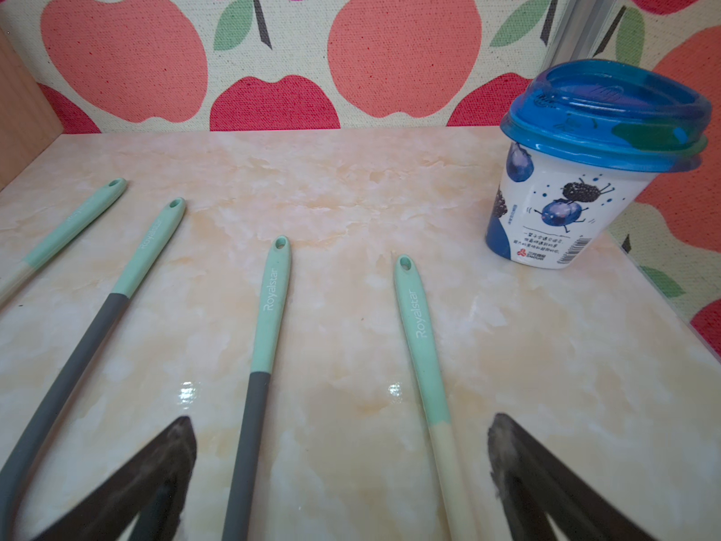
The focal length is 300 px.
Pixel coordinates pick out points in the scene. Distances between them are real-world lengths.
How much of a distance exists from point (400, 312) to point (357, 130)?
0.274m

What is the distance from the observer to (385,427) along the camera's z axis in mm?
167

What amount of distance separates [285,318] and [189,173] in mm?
214

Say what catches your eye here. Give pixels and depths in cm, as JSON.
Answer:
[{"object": "cream shaft", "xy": [441, 444], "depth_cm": 15.7}, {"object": "blue-lidded yoghurt cup", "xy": [582, 163], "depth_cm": 18.3}, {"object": "grey shaft", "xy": [253, 421], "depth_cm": 15.2}]

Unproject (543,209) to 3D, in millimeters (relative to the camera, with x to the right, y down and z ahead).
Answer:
(121, -38, 212)

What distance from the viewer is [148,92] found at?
14.50 inches

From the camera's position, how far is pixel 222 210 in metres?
0.277

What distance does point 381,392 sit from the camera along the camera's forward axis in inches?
7.04

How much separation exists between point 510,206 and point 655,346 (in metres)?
0.121

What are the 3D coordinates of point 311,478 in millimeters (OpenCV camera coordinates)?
(-25, 95, 150)

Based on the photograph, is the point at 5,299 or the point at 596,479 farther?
the point at 5,299

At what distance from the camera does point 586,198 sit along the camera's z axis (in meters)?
0.198

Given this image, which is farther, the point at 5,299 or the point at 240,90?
the point at 240,90

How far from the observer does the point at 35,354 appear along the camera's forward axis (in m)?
0.177

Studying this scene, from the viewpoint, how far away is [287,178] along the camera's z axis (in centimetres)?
31.6

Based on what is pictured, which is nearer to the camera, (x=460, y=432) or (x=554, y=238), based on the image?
(x=460, y=432)

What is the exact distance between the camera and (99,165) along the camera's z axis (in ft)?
1.027

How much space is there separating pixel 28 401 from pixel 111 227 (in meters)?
0.144
